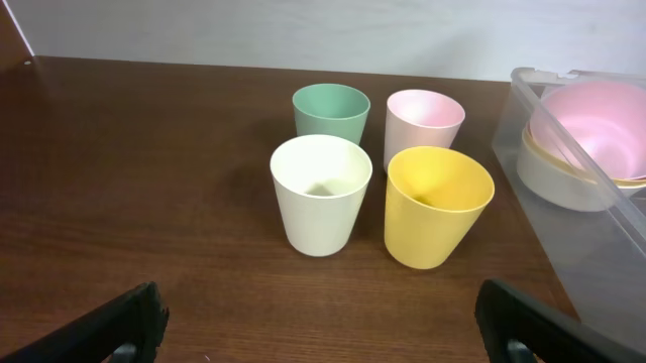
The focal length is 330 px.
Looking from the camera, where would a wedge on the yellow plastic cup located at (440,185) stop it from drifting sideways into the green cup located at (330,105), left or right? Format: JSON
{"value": "left"}
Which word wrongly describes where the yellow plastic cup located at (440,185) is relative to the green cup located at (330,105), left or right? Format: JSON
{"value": "left"}
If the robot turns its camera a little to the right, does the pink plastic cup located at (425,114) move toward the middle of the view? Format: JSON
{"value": "yes"}
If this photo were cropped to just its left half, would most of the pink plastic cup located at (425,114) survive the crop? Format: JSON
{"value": "no"}
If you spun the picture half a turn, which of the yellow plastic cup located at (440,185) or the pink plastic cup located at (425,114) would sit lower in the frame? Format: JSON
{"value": "the pink plastic cup"}
